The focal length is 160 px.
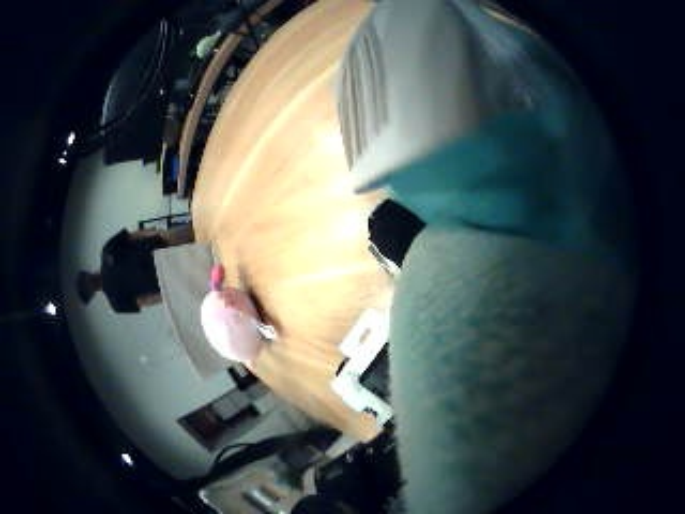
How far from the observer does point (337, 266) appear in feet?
0.417

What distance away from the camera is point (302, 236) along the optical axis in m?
0.142

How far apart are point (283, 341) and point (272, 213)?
0.617 ft

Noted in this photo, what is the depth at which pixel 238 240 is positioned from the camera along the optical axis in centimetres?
23.5

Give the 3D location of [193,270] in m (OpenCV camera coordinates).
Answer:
(-0.355, 0.043, 0.307)

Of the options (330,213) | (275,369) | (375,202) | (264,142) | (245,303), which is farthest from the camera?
(275,369)

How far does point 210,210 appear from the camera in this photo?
0.324 metres

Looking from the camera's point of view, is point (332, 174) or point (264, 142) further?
point (264, 142)

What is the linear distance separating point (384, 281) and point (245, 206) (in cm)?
20.3

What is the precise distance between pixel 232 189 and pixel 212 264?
0.790 feet

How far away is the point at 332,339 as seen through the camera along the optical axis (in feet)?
0.497

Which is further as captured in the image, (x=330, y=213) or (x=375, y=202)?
(x=330, y=213)

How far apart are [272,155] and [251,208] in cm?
7.7

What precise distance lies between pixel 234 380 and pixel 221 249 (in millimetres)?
2825

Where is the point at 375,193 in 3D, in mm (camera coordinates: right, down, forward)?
(22, -37, 96)

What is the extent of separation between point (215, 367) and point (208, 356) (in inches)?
1.24

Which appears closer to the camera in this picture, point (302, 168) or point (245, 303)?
point (302, 168)

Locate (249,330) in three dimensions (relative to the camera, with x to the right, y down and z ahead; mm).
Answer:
(-130, 112, 200)

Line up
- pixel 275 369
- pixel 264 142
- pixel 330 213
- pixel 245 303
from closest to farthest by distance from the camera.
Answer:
pixel 330 213 → pixel 264 142 → pixel 245 303 → pixel 275 369

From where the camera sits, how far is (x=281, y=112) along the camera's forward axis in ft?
0.415

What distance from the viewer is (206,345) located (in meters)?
0.276

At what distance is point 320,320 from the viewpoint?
6.12 inches

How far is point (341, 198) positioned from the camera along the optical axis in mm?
111
